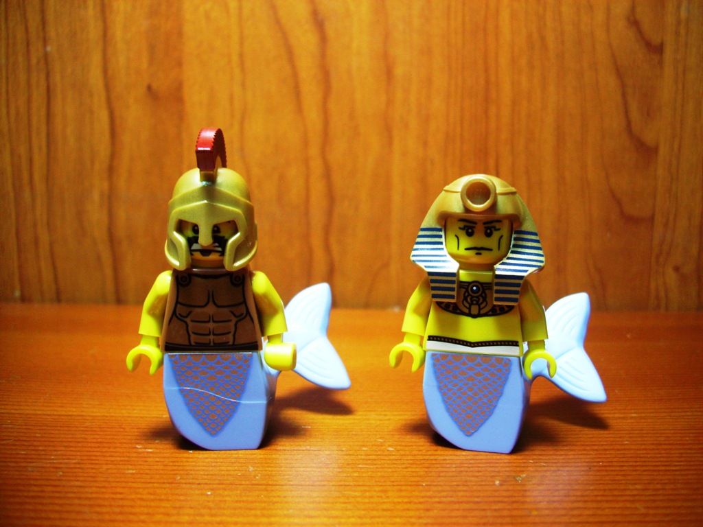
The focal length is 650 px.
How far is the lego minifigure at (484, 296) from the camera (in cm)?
10.8
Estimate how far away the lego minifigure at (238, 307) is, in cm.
10.7
